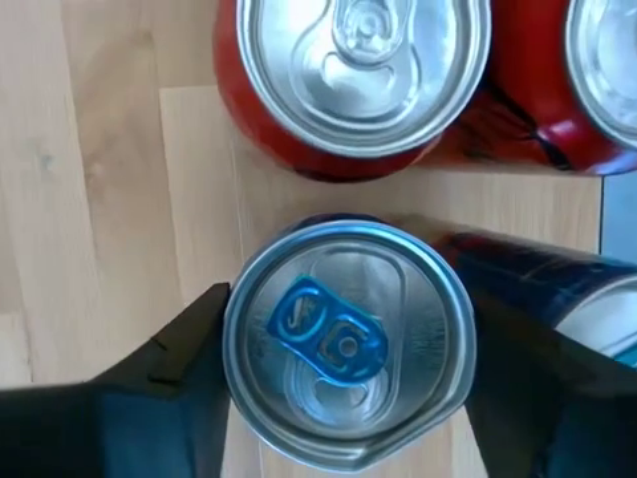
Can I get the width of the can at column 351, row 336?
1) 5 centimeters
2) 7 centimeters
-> 1
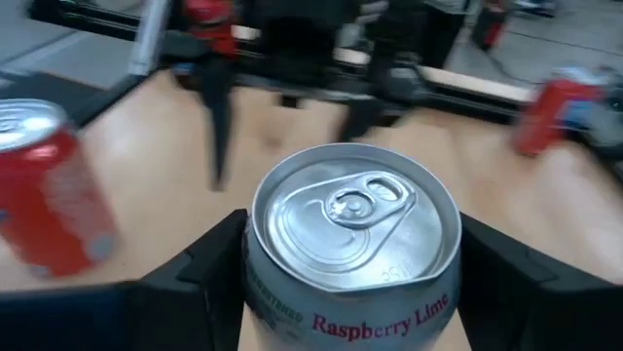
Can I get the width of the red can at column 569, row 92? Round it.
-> 5 centimeters
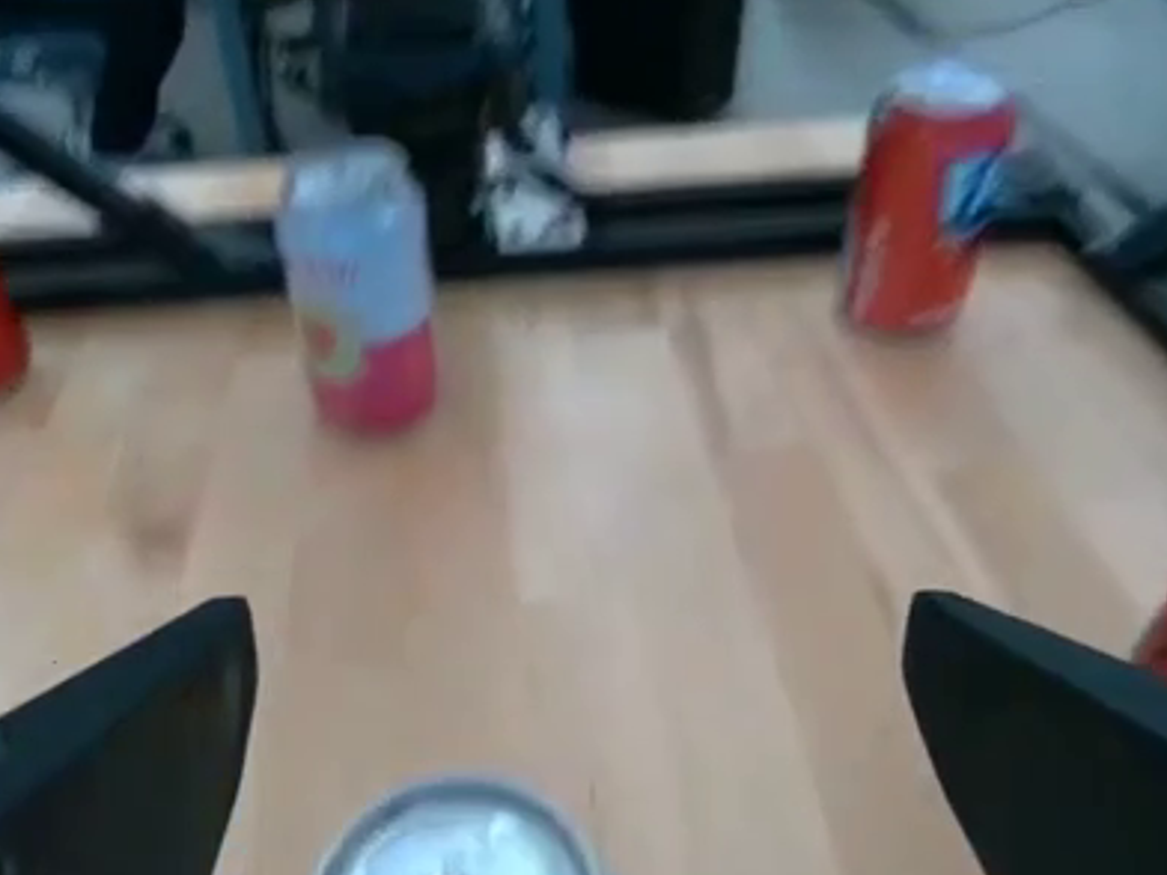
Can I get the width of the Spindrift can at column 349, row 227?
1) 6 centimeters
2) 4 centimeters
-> 1
